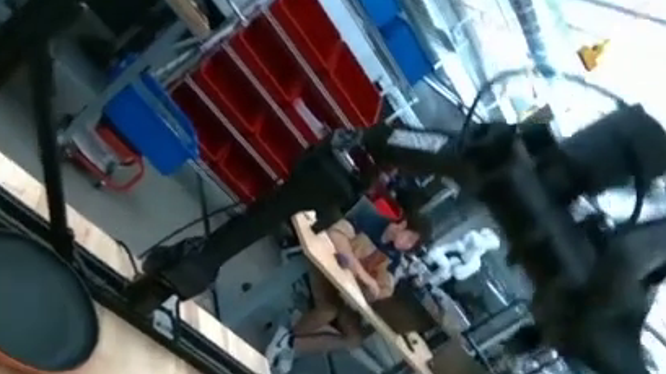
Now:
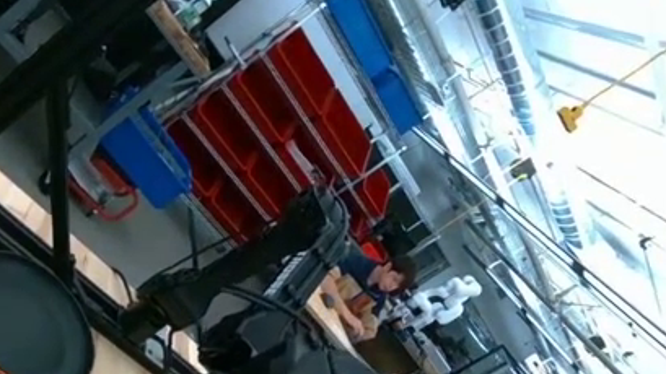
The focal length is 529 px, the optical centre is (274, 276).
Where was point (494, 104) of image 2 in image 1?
[508, 48]
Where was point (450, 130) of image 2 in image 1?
[463, 78]
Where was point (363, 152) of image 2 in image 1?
[373, 106]
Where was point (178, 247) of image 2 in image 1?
[188, 215]
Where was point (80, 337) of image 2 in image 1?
[83, 312]
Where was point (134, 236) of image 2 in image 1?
[143, 206]
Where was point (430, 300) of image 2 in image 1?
[447, 255]
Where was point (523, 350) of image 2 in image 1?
hidden
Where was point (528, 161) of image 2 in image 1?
[546, 107]
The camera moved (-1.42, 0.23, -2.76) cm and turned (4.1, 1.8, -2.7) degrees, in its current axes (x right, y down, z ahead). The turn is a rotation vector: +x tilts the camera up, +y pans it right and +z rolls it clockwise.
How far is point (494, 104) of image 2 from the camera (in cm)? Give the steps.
Match in image 1: (508, 48)
Lens distortion: small
Without the rotation = (508, 48) rotated by (-4.1, -1.8, 2.7) degrees = (492, 105)
Parallax in x = 492 - 494 = -2 px, too small to triangulate
Depth ≈ 483.0 cm
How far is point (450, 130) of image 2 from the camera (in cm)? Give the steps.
Match in image 1: (463, 78)
Lens distortion: small
Without the rotation = (463, 78) rotated by (-4.1, -1.8, 2.7) degrees = (448, 130)
Parallax in x = 448 - 450 = -2 px, too small to triangulate
Depth ≈ 498.6 cm
